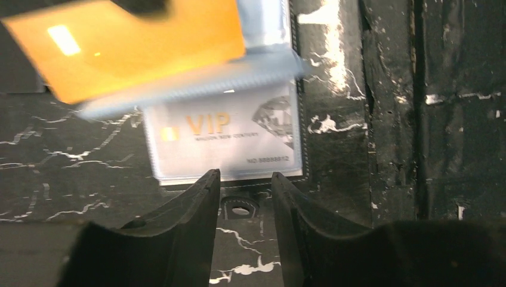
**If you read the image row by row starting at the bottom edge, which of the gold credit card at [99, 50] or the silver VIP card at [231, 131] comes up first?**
The silver VIP card

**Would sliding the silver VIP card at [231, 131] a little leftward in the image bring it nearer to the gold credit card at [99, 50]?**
Yes

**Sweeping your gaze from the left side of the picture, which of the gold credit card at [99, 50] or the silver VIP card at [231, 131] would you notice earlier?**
The gold credit card

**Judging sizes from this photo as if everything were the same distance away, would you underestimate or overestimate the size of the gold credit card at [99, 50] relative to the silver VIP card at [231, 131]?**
Overestimate

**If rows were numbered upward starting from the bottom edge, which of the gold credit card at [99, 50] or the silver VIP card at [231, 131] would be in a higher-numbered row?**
The gold credit card

